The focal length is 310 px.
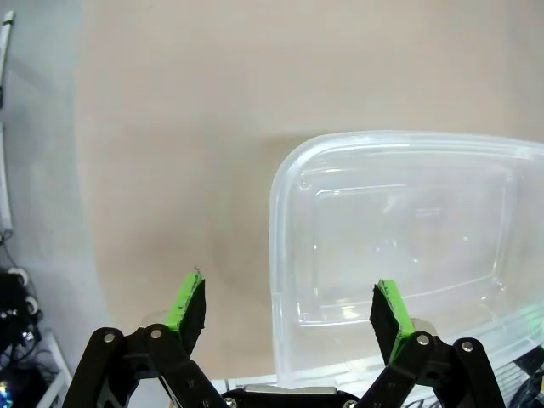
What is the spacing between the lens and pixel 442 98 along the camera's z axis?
259 mm

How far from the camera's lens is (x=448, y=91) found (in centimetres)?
25.8

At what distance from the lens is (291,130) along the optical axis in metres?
0.254

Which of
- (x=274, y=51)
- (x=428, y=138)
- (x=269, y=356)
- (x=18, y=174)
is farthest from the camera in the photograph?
(x=18, y=174)

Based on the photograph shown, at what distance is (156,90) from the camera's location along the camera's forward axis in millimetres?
236

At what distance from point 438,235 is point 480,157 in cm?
9.8

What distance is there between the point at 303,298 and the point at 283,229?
0.239 ft

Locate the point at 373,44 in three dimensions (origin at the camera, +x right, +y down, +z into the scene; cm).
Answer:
(9.3, -15.0, 24.4)

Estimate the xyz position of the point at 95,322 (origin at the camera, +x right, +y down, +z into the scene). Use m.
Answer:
(-0.808, 0.522, 1.184)

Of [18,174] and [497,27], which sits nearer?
[497,27]

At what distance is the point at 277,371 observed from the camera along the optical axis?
0.988ft

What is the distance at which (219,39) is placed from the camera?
0.233 meters

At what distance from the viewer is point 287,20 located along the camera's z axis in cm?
23.5

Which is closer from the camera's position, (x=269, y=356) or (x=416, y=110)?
(x=416, y=110)

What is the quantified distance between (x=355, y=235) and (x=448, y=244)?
0.112 meters

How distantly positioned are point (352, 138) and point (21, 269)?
5.099ft

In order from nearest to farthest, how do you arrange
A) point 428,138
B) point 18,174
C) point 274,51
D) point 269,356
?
point 274,51 < point 428,138 < point 269,356 < point 18,174

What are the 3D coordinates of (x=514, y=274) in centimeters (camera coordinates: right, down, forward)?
(32.4, 8.9, 31.3)

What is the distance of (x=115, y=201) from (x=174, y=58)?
0.444ft

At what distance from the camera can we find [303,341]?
0.971 ft

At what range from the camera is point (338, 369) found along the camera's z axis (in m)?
0.315

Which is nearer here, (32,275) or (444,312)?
(444,312)

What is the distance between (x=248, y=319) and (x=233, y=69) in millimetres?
229
